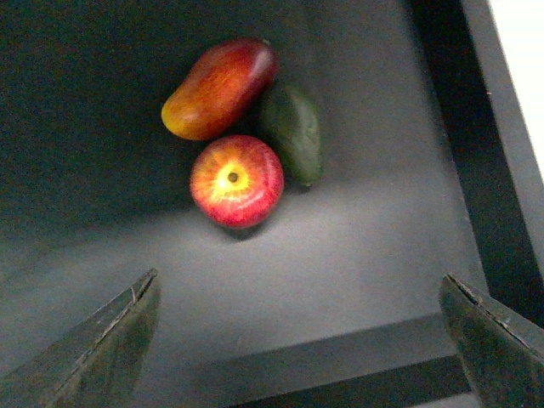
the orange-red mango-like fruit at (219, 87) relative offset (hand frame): Left 5.2 cm, up 1.6 cm, forward 21.5 cm
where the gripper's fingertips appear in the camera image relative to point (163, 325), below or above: Above
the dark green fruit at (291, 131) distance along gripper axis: 19.7 cm
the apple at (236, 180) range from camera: 25.4 cm
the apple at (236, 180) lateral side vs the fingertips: Left
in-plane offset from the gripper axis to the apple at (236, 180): Left 3.5 cm, down 4.0 cm
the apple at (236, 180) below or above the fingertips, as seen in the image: Above
